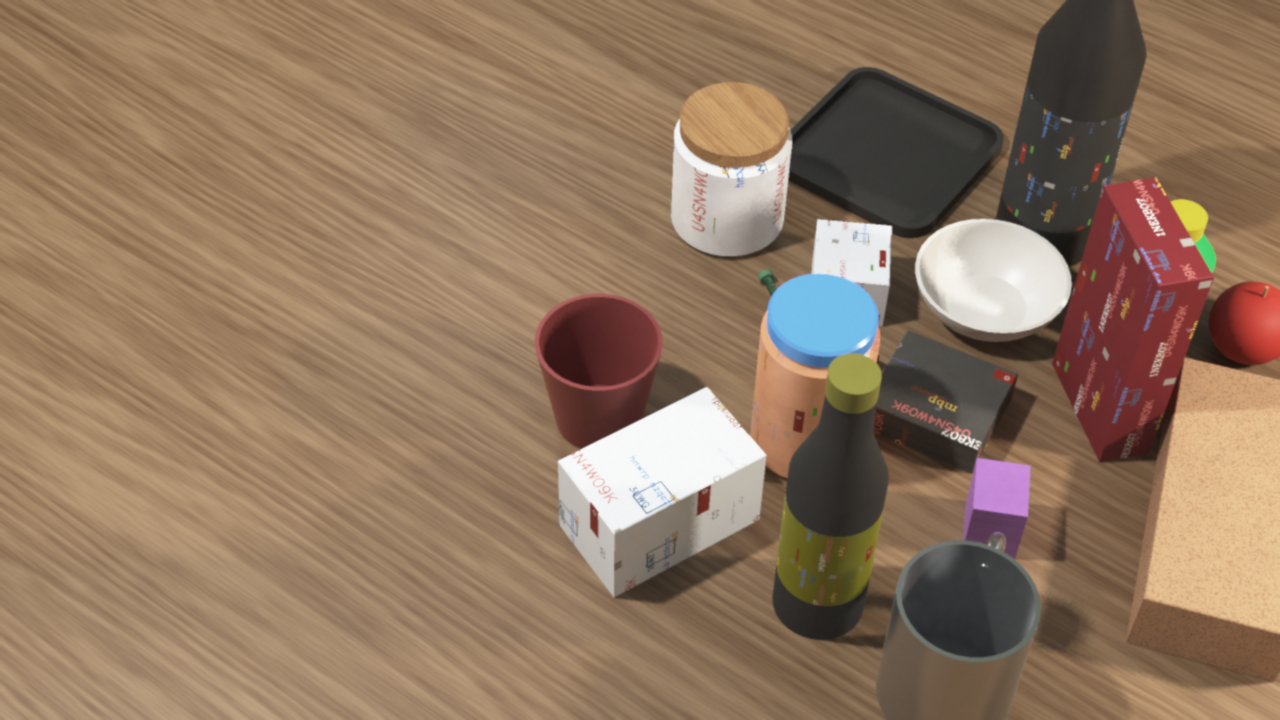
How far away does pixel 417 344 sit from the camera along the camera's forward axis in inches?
53.21

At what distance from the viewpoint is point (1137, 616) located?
1.173m

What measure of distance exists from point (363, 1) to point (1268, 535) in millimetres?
871

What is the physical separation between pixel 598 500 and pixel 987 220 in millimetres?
408

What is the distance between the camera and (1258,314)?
51.64 inches

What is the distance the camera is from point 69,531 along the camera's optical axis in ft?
4.069

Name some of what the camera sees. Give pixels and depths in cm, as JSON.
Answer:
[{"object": "bottle", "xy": [833, 508], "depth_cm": 108.8}, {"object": "tray", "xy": [891, 151], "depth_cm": 148.7}]

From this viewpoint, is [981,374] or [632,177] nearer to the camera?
[981,374]

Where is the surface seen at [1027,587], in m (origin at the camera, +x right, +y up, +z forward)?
(0.230, -0.135, 1.103)

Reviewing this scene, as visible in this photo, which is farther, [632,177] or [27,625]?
[632,177]

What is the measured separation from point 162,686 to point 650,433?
347 millimetres

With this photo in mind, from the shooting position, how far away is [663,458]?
47.08 inches

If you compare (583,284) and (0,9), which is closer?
(583,284)

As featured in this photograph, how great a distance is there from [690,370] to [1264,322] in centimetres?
40.6

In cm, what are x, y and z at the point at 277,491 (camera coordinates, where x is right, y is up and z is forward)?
(-24.7, -8.9, 126.4)

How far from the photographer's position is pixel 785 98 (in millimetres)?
1531

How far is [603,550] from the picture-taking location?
119.0 centimetres

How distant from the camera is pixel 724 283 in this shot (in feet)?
4.578
